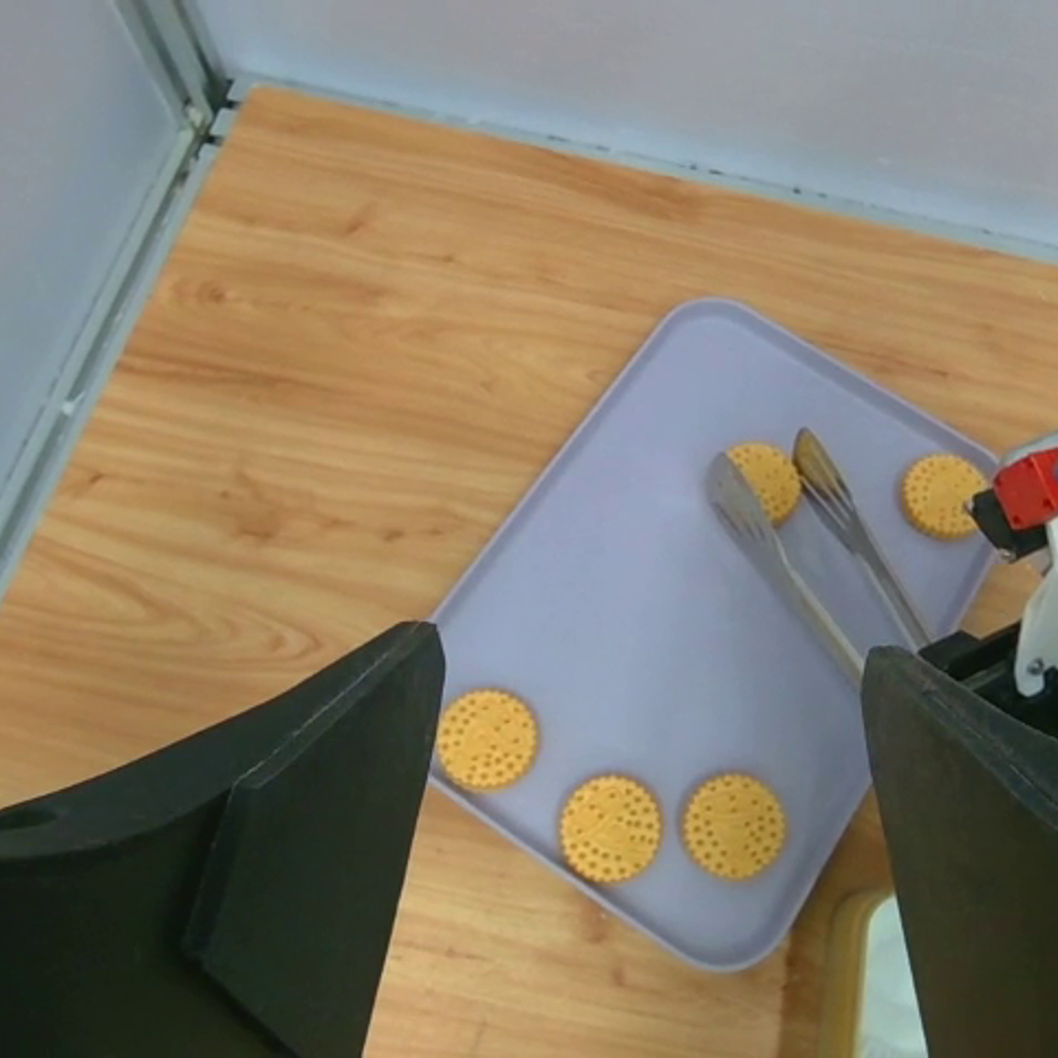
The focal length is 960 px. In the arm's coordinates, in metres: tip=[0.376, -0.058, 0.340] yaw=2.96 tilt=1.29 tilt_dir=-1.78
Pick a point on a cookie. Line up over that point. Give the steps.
Cookie: pixel (607, 816)
Going straight down, the gripper lands at: (603, 854)
Gap right in the image ~ 0.002 m
Gap up in the image ~ 0.017 m
Image right, in the arm's axes = (cos(yaw), sin(yaw)) = (cos(2.96), sin(2.96)) = (-0.984, 0.181)
Image up, in the arm's axes = (-sin(yaw), cos(yaw)) = (-0.181, -0.984)
Move = gap right * image right + gap up * image up = 0.002 * (-0.984, 0.181) + 0.017 * (-0.181, -0.984) = (-0.005, -0.016) m
New position = tip + move = (0.376, -0.058) + (-0.005, -0.016) = (0.371, -0.074) m
Distance to move = sqrt((-0.005)**2 + (-0.016)**2) = 0.017 m
Lined up already (within 0.02 m)? 0.017 < 0.02, so yes
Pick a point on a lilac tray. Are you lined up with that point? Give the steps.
Lilac tray: pixel (613, 616)
Going straight down, the gripper lands at: (603, 854)
Gap right in the image ~ 0.001 m
Gap up in the image ~ 0.116 m
Image right, in the arm's axes = (cos(yaw), sin(yaw)) = (cos(2.96), sin(2.96)) = (-0.984, 0.181)
Image up, in the arm's axes = (-sin(yaw), cos(yaw)) = (-0.181, -0.984)
Move = gap right * image right + gap up * image up = 0.001 * (-0.984, 0.181) + 0.116 * (-0.181, -0.984) = (-0.022, -0.114) m
New position = tip + move = (0.376, -0.058) + (-0.022, -0.114) = (0.354, -0.172) m
Distance to move = sqrt((-0.022)**2 + (-0.114)**2) = 0.116 m
Lined up (within 0.02 m)? 0.116 >= 0.02, so no
